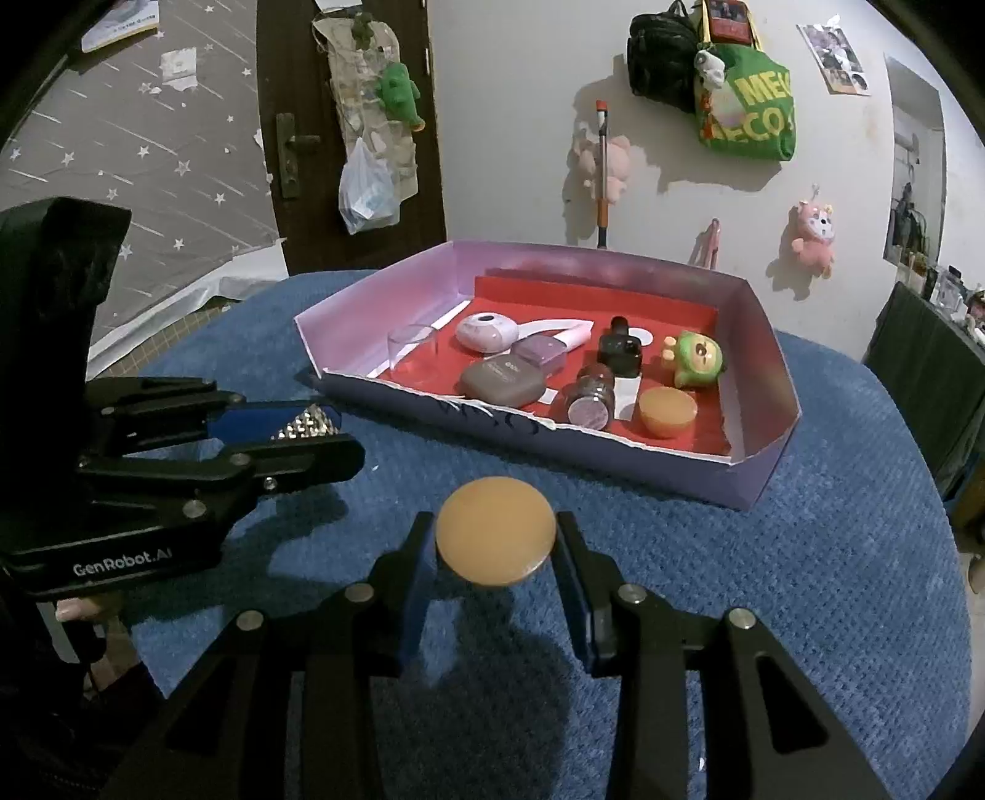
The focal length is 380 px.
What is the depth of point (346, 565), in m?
0.167
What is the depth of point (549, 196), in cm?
118.9
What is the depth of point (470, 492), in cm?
12.1
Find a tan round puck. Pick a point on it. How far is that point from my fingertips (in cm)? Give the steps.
Where the fingertips would meet: at (496, 530), depth ≈ 12.9 cm
Tan round puck: at (494, 528), depth ≈ 11.2 cm
Ahead = object depth - fingertip depth = 11.2 - 12.9 = -1.7 cm
Right of the fingertips ≈ -0.1 cm
Down from the fingertips ≈ -0.6 cm
Straight-line distance = sqrt(ahead^2 + right^2 + down^2) = sqrt((-1.7)^2 + (-0.1)^2 + (-0.6)^2) = 1.8 cm
